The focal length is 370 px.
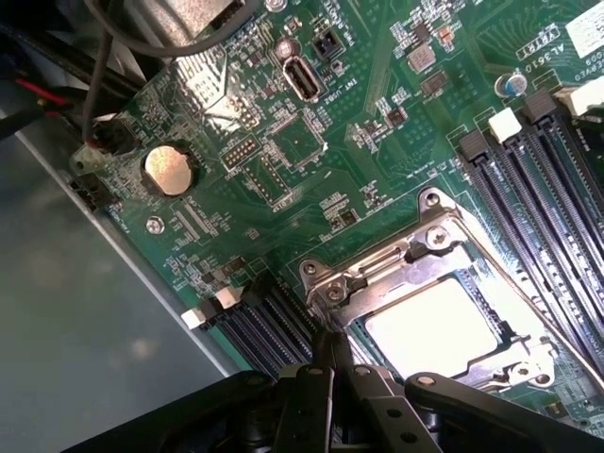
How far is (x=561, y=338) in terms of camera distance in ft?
0.489

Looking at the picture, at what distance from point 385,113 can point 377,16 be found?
0.102 feet

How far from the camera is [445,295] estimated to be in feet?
0.472

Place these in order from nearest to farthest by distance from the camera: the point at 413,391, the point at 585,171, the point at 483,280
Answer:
the point at 413,391 < the point at 585,171 < the point at 483,280

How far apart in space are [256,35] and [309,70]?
0.092ft

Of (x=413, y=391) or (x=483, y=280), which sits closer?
(x=413, y=391)

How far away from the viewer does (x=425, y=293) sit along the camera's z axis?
145 mm

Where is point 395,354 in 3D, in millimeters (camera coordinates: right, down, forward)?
(40, 52, 157)

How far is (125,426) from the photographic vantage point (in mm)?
80

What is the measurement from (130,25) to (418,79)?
0.117 meters

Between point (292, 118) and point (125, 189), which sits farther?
point (125, 189)

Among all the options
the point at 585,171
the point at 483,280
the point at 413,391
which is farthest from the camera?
the point at 483,280

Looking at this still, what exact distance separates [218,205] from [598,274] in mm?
148

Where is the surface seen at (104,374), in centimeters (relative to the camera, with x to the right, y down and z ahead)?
(-7.8, 5.7, 14.5)

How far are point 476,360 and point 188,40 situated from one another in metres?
0.175

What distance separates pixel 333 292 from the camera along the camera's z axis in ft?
0.508

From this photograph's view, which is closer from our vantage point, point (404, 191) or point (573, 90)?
point (573, 90)

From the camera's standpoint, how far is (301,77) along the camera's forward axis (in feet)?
0.390

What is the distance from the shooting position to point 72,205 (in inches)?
6.13

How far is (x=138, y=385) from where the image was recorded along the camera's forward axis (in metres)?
0.148

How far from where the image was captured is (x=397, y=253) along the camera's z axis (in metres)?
0.142

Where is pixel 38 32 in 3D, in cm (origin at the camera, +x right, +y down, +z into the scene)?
(-10.3, -7.8, 14.4)

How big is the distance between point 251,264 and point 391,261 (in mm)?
60
